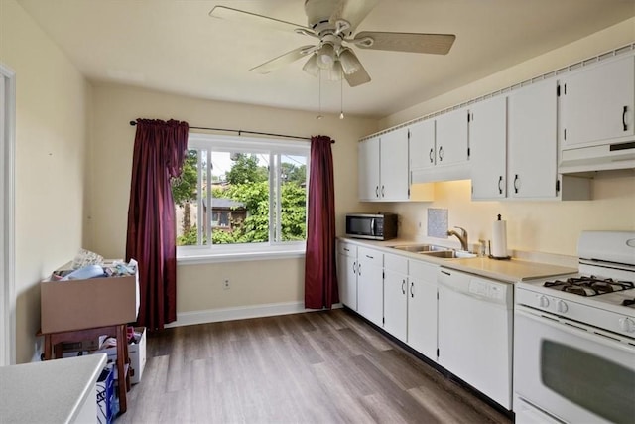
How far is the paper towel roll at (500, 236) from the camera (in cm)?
265.0
